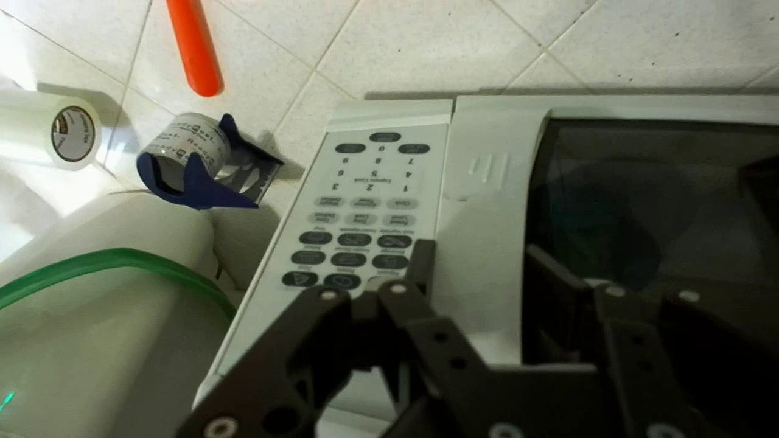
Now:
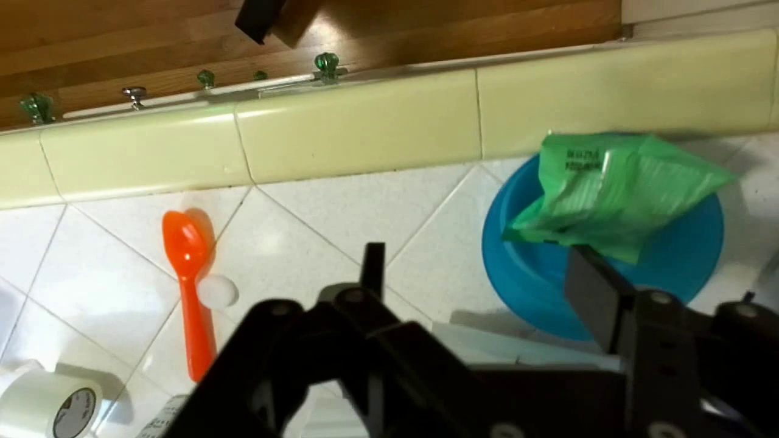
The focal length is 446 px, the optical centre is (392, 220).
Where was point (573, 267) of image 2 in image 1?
on the gripper
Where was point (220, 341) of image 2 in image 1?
[221, 44]
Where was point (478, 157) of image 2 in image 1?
out of view
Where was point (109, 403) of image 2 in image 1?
[110, 130]
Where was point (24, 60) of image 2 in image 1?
out of view
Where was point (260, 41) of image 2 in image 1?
out of view
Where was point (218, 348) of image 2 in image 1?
[216, 50]
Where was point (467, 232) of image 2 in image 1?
out of view
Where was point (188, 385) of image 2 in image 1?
[192, 98]
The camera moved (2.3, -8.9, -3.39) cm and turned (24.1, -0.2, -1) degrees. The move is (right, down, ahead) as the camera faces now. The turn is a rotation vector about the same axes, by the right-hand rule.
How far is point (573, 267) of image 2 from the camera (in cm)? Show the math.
Same point in image 1: it moves with the camera, so can't triangulate
Estimated depth ≈ 15.9 cm
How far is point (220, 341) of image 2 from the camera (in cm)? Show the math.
Same point in image 1: (221, 44)
Lens distortion: small
Corrected for the turn = (221, 44) rotated by (-24.1, 0.2, 1) degrees = (236, 237)
Parallax in y = 237 - 341 = -104 px
Pixels from centre = 237 - 220 = 17 px
Depth = (focal length * move down - pixels from centre * move ahead) / parallax = (446 * (-8.9) - 17 * (-3.39)) / (-104) = (-3969.4 - (-57.63)) / (-104) = -3911.77 / (-104) = 37.6 cm
